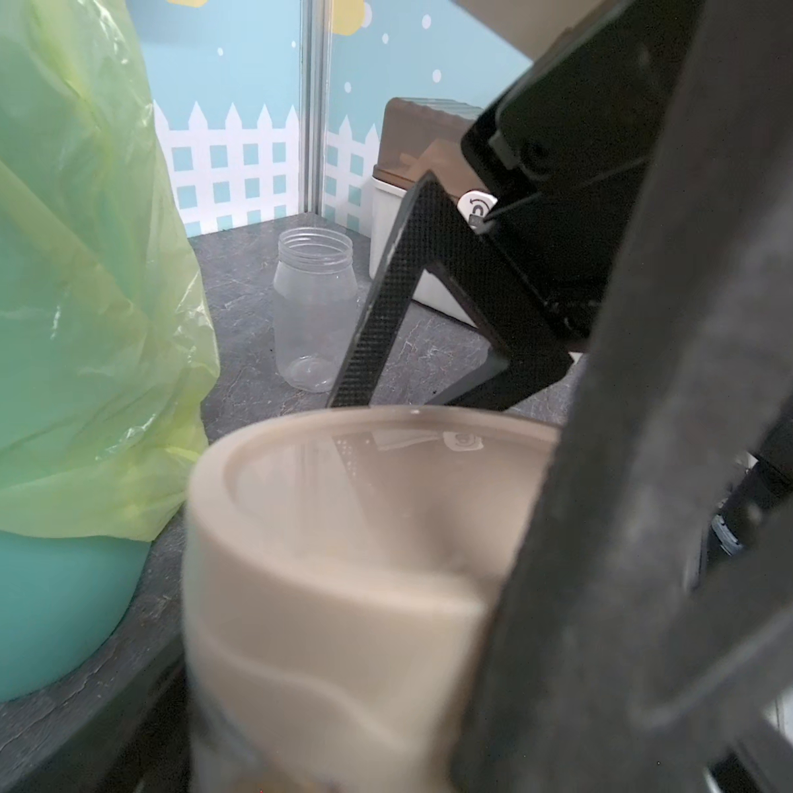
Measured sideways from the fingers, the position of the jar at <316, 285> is 8 cm to the left.
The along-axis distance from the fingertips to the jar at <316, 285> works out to 30 cm.
